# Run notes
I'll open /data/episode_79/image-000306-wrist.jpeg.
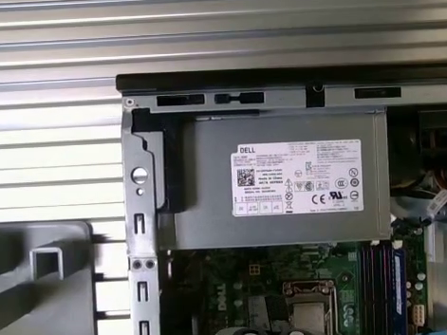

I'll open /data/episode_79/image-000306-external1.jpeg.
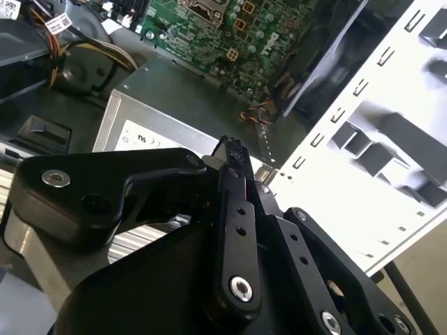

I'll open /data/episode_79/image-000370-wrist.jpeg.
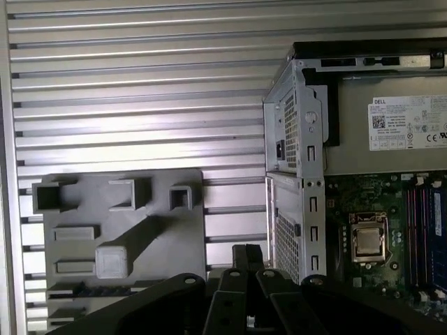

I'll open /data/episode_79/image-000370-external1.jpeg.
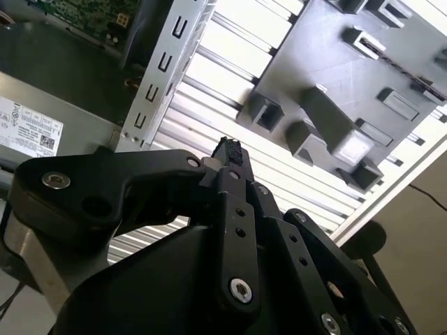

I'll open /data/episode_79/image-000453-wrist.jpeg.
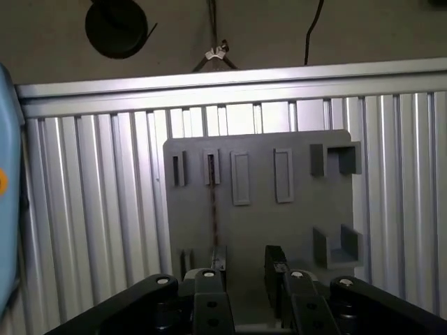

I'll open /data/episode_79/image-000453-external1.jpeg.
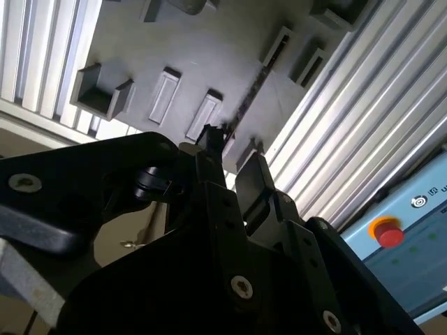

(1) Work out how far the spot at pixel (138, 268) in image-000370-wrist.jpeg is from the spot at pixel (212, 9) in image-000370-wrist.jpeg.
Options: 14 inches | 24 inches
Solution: 14 inches
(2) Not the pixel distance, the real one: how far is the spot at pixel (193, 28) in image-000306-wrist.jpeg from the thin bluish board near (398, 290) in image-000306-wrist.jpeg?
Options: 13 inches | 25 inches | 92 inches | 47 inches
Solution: 13 inches
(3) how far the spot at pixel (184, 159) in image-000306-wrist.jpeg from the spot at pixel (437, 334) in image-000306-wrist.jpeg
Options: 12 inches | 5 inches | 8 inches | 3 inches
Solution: 12 inches
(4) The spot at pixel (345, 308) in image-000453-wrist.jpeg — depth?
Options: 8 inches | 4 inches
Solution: 4 inches
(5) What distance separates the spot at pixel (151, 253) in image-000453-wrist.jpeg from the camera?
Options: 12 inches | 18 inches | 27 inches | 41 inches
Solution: 12 inches
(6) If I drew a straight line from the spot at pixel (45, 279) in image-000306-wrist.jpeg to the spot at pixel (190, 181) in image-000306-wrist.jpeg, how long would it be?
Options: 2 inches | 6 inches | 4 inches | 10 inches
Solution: 10 inches
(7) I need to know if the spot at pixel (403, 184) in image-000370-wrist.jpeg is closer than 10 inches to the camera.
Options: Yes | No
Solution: No
